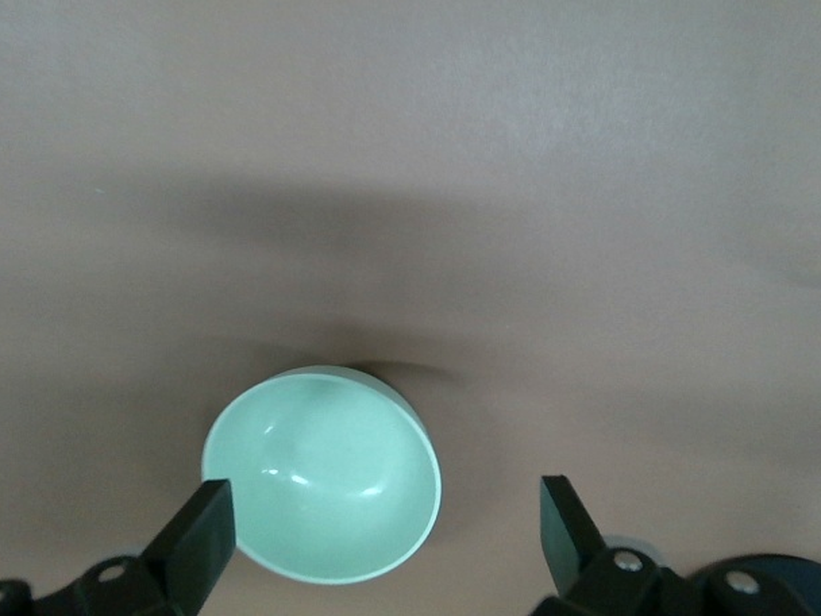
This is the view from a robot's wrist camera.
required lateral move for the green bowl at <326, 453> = Left
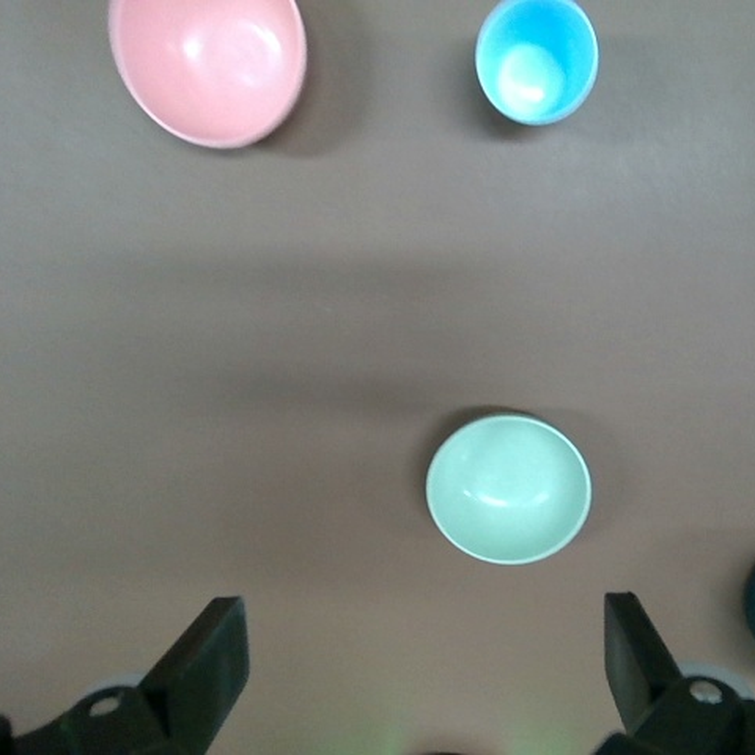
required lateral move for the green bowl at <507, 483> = Right
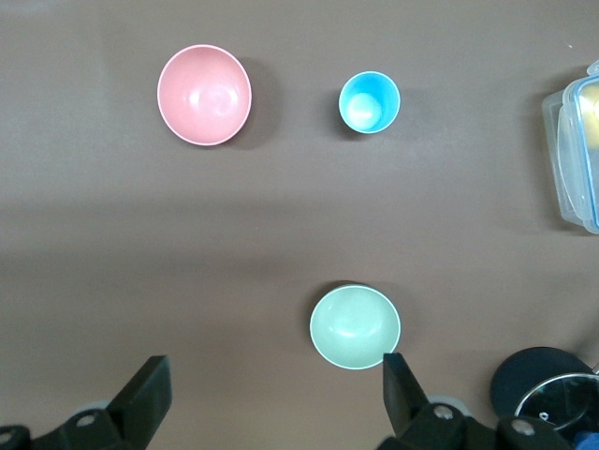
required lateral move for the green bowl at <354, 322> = Right
